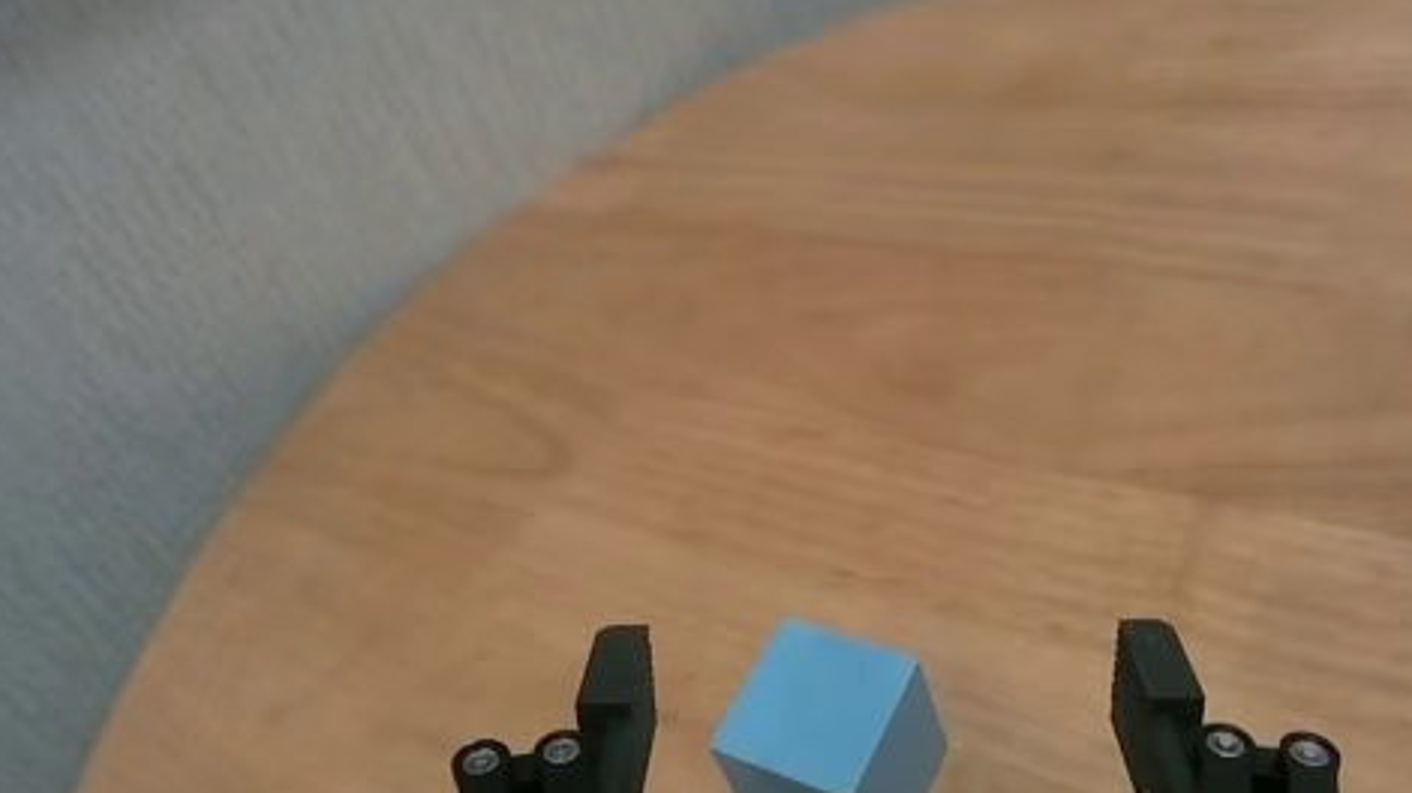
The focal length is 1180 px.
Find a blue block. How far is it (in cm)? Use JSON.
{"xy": [833, 737], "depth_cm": 20.7}
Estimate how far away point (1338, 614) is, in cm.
23.4
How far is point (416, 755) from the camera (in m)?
0.264
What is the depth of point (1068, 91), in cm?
40.6
